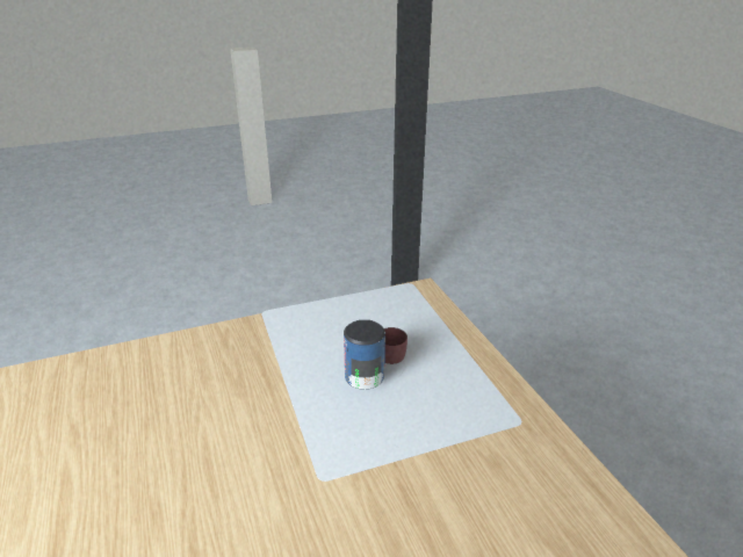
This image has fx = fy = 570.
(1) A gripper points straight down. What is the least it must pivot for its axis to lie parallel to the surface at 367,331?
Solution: approx. 90°
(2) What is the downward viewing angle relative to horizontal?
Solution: approx. 31°
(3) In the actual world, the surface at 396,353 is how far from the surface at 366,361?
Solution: approx. 101 mm
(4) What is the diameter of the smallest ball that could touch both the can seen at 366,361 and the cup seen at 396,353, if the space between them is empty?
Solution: approx. 16 mm
